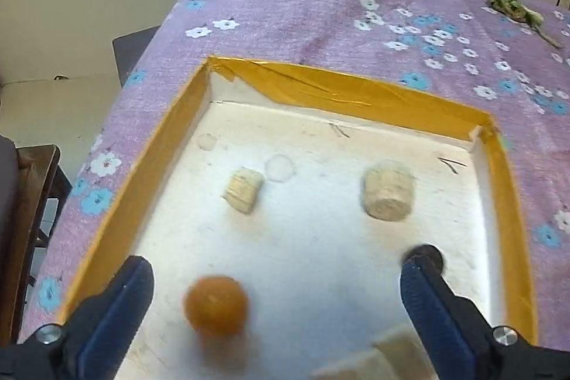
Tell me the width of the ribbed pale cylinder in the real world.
About 1.3 in
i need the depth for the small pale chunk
About 8.3 in
